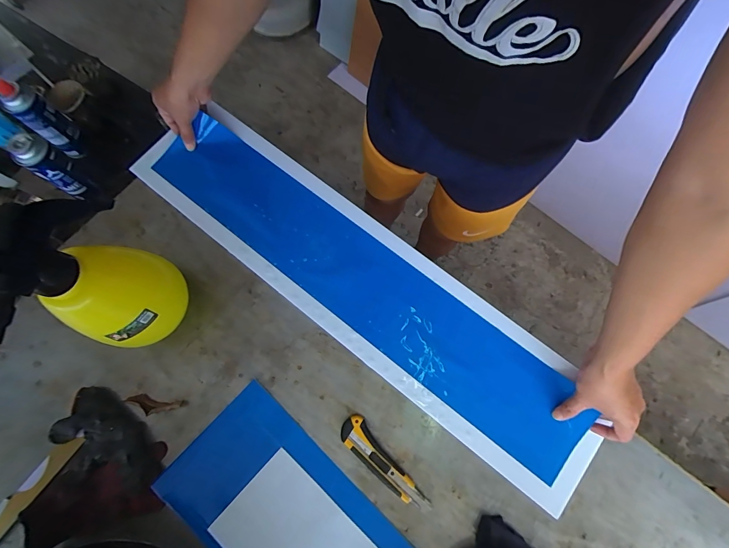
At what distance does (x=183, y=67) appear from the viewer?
0.525 m

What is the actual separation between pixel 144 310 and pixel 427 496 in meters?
0.471

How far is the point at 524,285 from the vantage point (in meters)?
1.337

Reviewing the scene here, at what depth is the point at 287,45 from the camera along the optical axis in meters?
1.600

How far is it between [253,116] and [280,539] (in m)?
1.523

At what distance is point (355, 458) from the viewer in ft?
1.726

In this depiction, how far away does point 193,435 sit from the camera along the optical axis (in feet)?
1.752

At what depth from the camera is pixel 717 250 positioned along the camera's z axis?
303 mm

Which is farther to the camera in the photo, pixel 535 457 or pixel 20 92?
pixel 20 92

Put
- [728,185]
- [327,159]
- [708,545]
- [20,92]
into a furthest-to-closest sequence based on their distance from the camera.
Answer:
1. [327,159]
2. [20,92]
3. [708,545]
4. [728,185]

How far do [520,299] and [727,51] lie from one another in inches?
46.19

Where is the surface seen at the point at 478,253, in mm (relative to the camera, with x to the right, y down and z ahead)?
(441, -78, 1376)

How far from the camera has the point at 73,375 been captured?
548 mm

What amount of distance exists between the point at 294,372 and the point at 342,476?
168 mm

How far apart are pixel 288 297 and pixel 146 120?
753 mm

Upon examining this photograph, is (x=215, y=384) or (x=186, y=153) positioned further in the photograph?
(x=186, y=153)

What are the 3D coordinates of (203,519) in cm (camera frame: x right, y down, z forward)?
(-23.1, 35.3, 50.9)

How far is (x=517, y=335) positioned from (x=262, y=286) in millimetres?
426

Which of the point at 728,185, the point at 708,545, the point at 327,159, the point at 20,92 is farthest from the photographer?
the point at 327,159

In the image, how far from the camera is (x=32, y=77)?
2.601 ft

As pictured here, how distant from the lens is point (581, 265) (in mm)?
1344

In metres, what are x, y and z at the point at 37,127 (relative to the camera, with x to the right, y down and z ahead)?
(-0.661, -0.295, 0.717)
